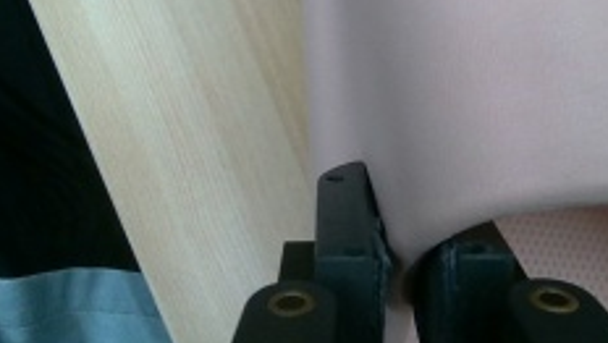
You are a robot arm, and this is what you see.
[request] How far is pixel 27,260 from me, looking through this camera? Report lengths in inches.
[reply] about 11.9in
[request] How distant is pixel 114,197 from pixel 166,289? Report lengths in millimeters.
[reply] about 47mm
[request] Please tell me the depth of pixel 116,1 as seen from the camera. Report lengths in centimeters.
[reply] about 25.7cm
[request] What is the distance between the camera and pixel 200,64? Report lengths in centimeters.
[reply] about 25.4cm
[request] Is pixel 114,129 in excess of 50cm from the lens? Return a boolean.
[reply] false
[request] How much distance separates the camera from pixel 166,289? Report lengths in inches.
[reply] about 10.1in
